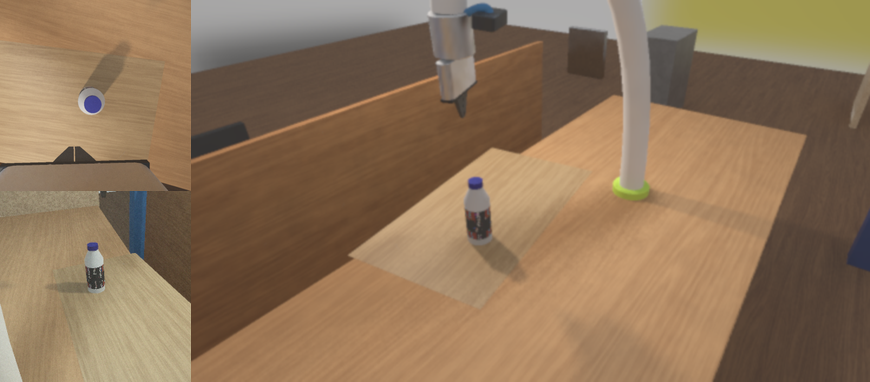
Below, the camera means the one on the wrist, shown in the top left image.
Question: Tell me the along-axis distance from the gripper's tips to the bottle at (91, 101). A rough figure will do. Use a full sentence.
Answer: The approach depth from the fingertips to the bottle at (91, 101) is about 0.12 metres.

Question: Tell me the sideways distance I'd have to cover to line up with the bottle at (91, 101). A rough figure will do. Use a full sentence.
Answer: The lateral shift required before the jaws line up with the bottle at (91, 101) is 0.03 metres to the right.

